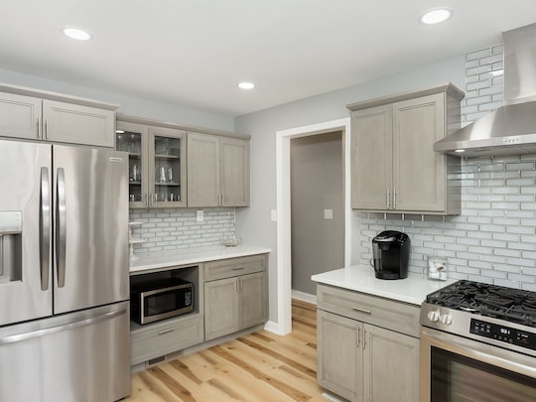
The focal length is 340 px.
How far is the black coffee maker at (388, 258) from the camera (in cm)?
258.4
